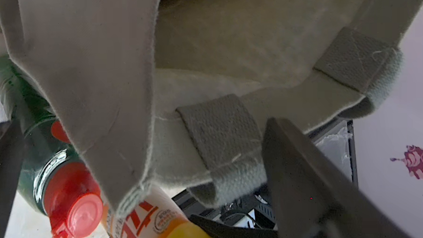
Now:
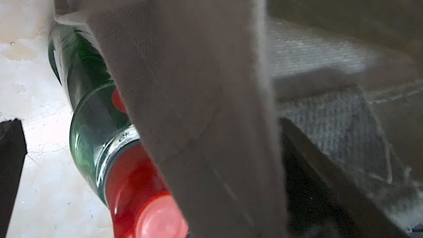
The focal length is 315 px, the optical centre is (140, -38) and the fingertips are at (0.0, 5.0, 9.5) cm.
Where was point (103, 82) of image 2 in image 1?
[43, 117]
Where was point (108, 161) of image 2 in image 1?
[46, 177]
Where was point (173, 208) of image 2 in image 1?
[93, 203]
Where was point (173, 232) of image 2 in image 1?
[92, 219]
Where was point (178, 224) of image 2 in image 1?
[95, 212]
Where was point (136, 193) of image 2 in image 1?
[68, 195]
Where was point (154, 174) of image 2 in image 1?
[81, 182]
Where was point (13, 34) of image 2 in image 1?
out of view
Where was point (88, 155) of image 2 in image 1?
[30, 176]
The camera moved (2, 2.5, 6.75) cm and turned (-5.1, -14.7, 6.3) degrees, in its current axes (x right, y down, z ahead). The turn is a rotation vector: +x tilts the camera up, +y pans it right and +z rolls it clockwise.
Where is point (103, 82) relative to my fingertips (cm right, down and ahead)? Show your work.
Same point in image 1: (43, 117)
Lens distortion: small
Without the rotation = (43, 117) rotated by (5.1, 14.7, -6.3) degrees = (143, 83)
Disparity in x = 143 − 103 = 40 px
Pixels from centre = 143 − 140 = 3 px
Depth = (focal length × move right − pixels from centre × move ahead) / disparity = (315 × 2 − 3 × 6.75) / 40 = (630 − 20.25) / 40 = 609.75 / 40 = 15.2 cm
Right of the camera ≈ -1.8 cm
Down from the camera ≈ 5.4 cm
From the fingertips = (right, down, depth) − fingertips = (-1.8, 5.4, 15.2) − (0.0, 5.0, 9.5) = (-1.8, 0.4, 5.7) cm
Would the fingertips close on that exact spot? no
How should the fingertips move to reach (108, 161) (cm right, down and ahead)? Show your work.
Same point in image 1: (46, 177)
Lens distortion: small
Without the rotation = (46, 177) rotated by (5.1, 14.7, -6.3) degrees = (152, 136)
Disparity in x = 152 − 108 = 44 px
Pixels from centre = 152 − 140 = 12 px
Depth = (focal length × move right − pixels from centre × move ahead) / disparity = (315 × 2 − 12 × 6.75) / 44 = (630 − 81) / 44 = 549 / 44 = 12.5 cm
Right of the camera ≈ -1.3 cm
Down from the camera ≈ 7.4 cm
From the fingertips = (right, down, depth) − fingertips = (-1.3, 7.4, 12.5) − (0.0, 5.0, 9.5) = (-1.3, 2.4, 3.0) cm
Would the fingertips close on that exact spot? no
